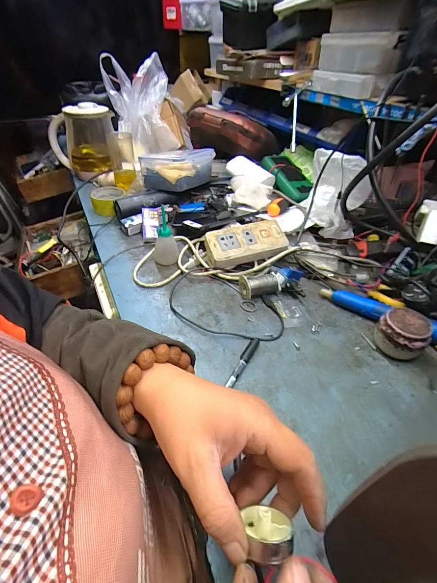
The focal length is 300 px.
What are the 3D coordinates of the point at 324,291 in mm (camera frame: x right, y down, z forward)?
(184, 0, 539)

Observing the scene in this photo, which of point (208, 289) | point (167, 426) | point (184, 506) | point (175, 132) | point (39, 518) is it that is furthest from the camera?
point (175, 132)

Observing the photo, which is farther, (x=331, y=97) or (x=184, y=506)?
(x=331, y=97)

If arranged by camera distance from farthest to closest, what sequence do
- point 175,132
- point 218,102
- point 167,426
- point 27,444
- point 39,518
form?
point 218,102 > point 175,132 > point 167,426 > point 27,444 > point 39,518

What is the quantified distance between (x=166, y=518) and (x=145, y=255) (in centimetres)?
44.9

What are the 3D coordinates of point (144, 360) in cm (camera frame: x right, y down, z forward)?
(-6.4, 6.0, 26.3)

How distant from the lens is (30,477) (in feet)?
0.57

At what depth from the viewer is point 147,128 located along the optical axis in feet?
2.87

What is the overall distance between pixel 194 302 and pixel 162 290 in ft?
0.22

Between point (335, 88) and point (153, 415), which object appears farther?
point (335, 88)

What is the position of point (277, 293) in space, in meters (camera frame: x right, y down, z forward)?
(0.103, 0.003, 0.539)

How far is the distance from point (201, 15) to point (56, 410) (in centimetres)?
129.8

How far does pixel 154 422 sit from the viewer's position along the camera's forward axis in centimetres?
23.7

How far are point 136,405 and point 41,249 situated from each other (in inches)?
29.03

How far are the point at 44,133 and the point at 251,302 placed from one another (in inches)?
60.14

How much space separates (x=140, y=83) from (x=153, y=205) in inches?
16.63

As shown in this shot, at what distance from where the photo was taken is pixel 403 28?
53.1 centimetres

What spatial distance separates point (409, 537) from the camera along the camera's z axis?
0.552 ft

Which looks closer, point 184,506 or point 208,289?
point 184,506

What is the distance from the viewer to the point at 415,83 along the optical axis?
0.52 metres

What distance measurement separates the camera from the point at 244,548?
200 mm

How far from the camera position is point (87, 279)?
1.970 ft

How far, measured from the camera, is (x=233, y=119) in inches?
33.51
